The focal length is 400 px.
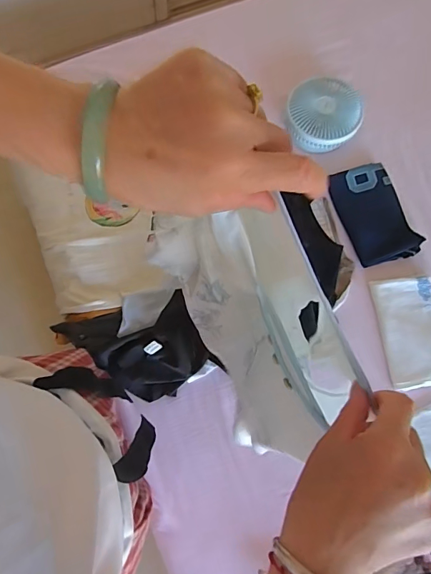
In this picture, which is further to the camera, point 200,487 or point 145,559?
point 145,559

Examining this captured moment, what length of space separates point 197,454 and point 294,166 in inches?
29.25

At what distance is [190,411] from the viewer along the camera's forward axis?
849mm

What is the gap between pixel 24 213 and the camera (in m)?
1.39

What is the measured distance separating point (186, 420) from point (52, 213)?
1.937 feet

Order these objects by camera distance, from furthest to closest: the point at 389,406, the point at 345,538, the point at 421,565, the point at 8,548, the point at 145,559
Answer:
1. the point at 145,559
2. the point at 421,565
3. the point at 389,406
4. the point at 345,538
5. the point at 8,548

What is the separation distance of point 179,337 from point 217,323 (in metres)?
0.13

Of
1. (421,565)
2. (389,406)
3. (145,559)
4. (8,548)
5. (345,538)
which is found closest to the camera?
(8,548)

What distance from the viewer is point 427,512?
229 millimetres

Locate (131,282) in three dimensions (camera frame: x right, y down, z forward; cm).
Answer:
(-19.1, -0.8, 89.2)

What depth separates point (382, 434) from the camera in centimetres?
24.3

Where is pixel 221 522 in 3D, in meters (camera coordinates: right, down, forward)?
(0.012, 0.475, 0.772)

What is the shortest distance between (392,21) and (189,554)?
1385 millimetres

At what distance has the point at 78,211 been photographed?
958mm

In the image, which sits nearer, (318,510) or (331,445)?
(318,510)

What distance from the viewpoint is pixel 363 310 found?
931 mm

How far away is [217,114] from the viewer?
205 millimetres

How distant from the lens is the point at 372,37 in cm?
114.4

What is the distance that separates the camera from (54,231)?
93.8 centimetres

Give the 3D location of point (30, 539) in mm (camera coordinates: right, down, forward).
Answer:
(-110, 150, 219)

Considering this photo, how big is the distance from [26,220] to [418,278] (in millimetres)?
1235

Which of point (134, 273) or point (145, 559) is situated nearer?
point (134, 273)

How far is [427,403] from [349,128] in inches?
25.85
